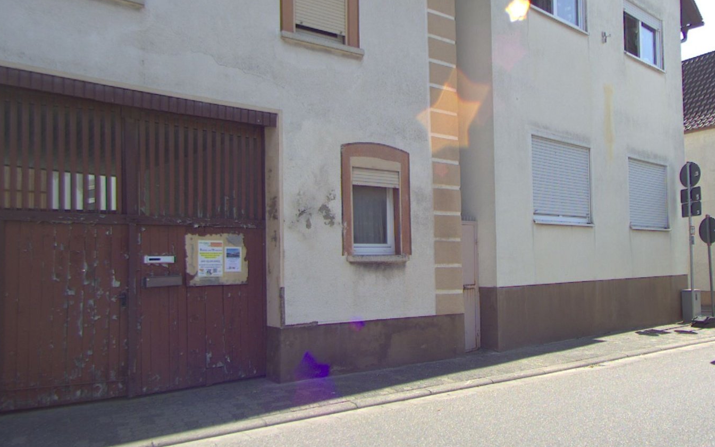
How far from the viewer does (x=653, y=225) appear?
11786mm

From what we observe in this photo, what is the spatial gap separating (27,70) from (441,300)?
18.6 ft

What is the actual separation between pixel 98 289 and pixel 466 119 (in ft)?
19.5

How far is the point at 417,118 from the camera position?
25.8ft

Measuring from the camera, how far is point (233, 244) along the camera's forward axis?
263 inches

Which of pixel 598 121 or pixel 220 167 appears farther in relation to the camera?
pixel 598 121

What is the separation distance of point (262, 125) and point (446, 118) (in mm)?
2920

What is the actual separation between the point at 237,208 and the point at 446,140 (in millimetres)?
3359

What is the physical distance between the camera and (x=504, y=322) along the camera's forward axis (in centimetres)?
849

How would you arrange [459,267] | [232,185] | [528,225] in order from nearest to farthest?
[232,185] < [459,267] < [528,225]

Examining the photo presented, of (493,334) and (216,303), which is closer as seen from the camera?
(216,303)

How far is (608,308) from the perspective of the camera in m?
10.5

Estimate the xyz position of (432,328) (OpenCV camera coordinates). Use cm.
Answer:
(115, 151, 775)

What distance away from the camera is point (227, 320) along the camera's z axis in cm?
654

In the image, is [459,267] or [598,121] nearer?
[459,267]

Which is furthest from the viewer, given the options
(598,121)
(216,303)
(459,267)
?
(598,121)

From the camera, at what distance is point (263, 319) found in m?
6.70

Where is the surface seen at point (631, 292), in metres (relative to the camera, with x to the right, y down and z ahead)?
(6.07, 1.46, 11.12)

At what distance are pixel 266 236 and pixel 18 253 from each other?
2.57 meters

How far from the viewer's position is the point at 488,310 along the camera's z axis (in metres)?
8.38

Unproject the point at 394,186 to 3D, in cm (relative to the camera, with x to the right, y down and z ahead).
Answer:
(55, -51, 757)

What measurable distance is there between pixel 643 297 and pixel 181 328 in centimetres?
1000

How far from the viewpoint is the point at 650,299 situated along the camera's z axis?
457 inches
